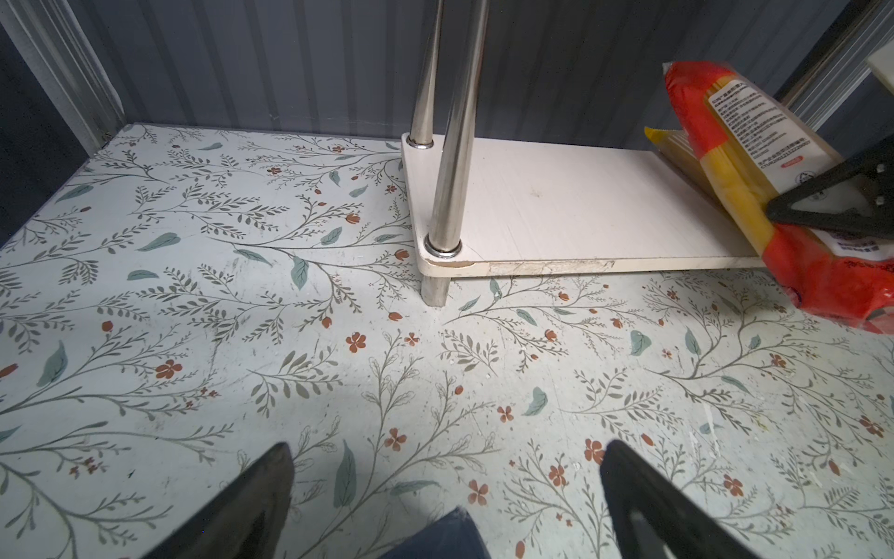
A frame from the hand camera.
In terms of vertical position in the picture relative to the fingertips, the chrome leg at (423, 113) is further up.
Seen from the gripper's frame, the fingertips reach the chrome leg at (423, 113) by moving 2.0 cm left, 8.6 cm up and 29.8 cm forward.
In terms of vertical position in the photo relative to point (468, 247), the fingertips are further down.
